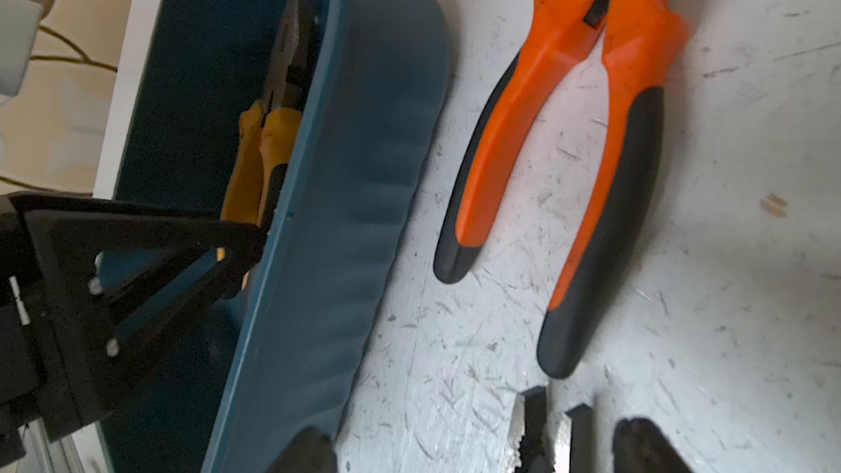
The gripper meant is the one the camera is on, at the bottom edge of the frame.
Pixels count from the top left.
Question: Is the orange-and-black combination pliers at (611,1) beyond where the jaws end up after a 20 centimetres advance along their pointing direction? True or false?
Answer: false

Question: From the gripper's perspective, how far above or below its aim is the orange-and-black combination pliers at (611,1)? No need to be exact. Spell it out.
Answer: six centimetres up

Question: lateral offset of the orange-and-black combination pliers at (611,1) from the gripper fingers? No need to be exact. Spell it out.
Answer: four centimetres right

